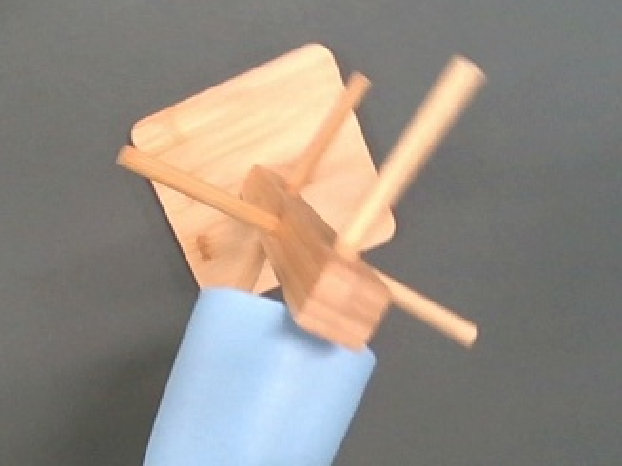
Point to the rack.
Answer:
(284, 189)

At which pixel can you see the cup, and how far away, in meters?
[246,440], 0.261 meters

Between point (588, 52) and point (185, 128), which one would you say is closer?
point (185, 128)

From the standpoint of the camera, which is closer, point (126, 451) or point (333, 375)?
point (333, 375)

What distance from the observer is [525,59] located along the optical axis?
1.961ft

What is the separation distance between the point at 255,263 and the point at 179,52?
17.0 cm

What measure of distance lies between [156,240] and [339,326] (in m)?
0.354

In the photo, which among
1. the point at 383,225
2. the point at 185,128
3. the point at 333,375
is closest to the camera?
the point at 333,375

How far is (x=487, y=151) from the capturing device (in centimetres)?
60.6

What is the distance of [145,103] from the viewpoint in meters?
0.557

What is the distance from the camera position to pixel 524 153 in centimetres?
61.1

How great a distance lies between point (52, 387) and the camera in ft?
1.910

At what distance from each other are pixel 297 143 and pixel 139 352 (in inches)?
8.30

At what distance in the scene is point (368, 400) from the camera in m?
0.626

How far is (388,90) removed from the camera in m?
0.586

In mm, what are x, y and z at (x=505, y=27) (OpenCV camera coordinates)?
(143, -153, 591)

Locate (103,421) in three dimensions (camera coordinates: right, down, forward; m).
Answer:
(-0.174, 0.158, 0.594)

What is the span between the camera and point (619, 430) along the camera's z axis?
0.666 meters

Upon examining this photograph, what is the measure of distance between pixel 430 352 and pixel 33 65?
1.284ft
